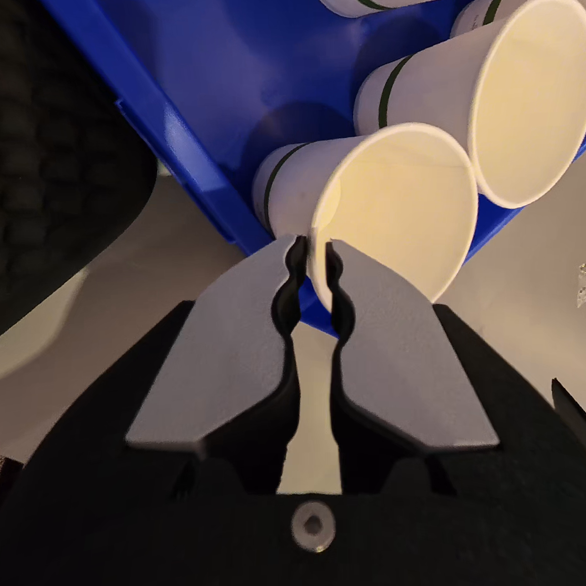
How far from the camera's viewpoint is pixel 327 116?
23.0 cm

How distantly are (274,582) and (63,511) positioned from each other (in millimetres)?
33

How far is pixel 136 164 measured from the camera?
0.184 metres

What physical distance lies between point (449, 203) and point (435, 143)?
0.106 feet

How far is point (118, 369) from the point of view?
0.259 ft

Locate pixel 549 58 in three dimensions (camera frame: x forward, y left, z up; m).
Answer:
(0.158, -0.122, 0.112)

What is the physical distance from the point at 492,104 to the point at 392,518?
185 mm

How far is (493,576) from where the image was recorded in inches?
1.79

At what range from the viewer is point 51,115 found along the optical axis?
16.3 centimetres

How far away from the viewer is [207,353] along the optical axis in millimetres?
81

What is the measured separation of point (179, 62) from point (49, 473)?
0.638 ft

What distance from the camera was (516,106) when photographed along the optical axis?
17.0 cm

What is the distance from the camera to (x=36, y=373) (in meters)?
0.222

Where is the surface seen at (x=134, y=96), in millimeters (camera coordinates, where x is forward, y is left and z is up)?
(145, 62, 80)

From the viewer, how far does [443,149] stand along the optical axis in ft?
0.477

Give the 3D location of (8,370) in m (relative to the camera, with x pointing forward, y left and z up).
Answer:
(0.215, 0.154, -0.040)
